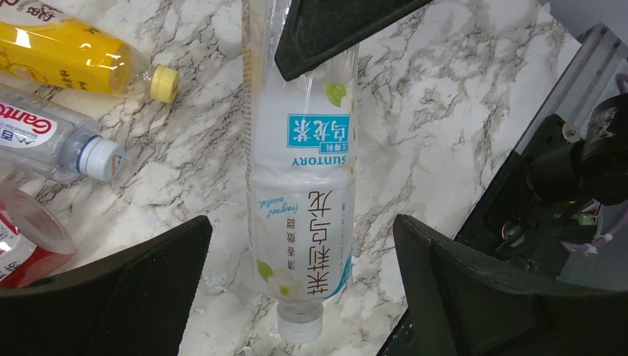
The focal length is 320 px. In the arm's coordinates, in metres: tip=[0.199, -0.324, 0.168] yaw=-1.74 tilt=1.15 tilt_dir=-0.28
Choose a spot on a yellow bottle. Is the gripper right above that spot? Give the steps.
Yellow bottle: pixel (61, 53)
Spot straight below the gripper: (295, 226)
Offset right in the picture ≈ -0.164 m
Offset up in the picture ≈ 0.137 m
Picture right, in the arm's axes = (cos(yaw), sin(yaw)) = (cos(-1.74), sin(-1.74)) = (-0.168, -0.986)
Picture up, in the arm's axes = (-sin(yaw), cos(yaw)) = (0.986, -0.168)
Move = offset right × picture right + offset up × picture up = -0.164 × (-0.168, -0.986) + 0.137 × (0.986, -0.168) = (0.163, 0.139) m
New position = tip + move = (0.199, -0.324) + (0.163, 0.139) = (0.362, -0.185) m
Distance to move = √(0.163² + 0.139²) = 0.214 m
Lined up (within 0.02 m)? 0.214 ≥ 0.02, so no
